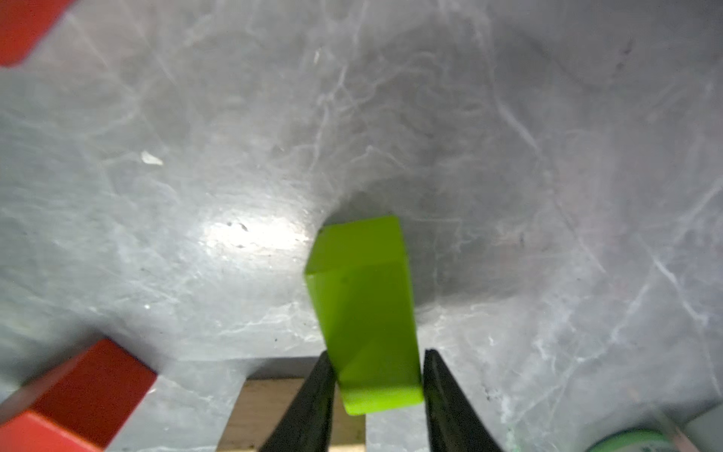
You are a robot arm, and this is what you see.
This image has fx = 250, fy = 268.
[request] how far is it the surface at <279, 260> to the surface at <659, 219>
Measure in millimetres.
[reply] 154 mm
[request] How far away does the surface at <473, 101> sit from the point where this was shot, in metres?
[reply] 0.082 m
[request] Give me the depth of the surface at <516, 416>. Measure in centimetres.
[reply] 14.9 cm
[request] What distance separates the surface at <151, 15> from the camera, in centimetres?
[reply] 6.9 cm
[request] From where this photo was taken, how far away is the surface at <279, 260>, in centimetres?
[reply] 10.1 cm
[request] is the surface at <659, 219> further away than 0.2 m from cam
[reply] no
